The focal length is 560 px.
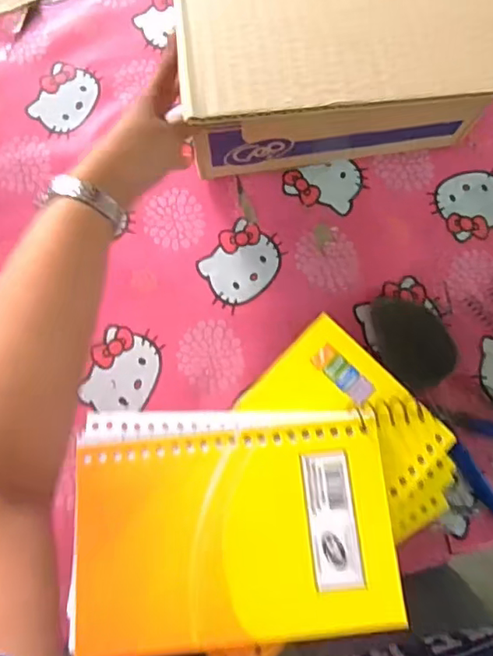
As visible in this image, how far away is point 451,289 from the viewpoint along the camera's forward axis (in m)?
0.555

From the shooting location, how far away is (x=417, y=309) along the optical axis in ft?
1.740

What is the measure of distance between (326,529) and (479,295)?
1.259 ft

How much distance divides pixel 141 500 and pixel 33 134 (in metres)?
0.480

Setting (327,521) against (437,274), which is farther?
(437,274)

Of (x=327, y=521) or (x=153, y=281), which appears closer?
(x=327, y=521)

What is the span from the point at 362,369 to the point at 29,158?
1.564ft

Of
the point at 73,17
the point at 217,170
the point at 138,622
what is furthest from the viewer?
the point at 73,17

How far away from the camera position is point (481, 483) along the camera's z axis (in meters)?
0.518

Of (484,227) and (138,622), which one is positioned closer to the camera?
(138,622)

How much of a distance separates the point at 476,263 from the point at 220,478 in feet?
1.368

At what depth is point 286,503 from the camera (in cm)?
24.9

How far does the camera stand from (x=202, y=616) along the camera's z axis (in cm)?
24.1

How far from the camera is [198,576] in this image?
24.4 cm

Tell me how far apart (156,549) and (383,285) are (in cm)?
38.1

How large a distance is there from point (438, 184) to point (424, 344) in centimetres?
17.7

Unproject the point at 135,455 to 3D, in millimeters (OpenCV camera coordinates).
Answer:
(-49, 55, 256)

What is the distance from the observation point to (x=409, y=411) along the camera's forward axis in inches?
10.08

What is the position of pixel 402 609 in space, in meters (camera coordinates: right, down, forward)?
(0.063, 0.111, 0.238)

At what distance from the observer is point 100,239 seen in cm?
38.4

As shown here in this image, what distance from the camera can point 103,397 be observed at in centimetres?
53.8

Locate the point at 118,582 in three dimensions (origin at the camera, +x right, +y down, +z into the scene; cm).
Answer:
(-5.2, 10.3, 24.5)

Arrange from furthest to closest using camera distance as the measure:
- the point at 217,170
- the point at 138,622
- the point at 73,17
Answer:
1. the point at 73,17
2. the point at 217,170
3. the point at 138,622
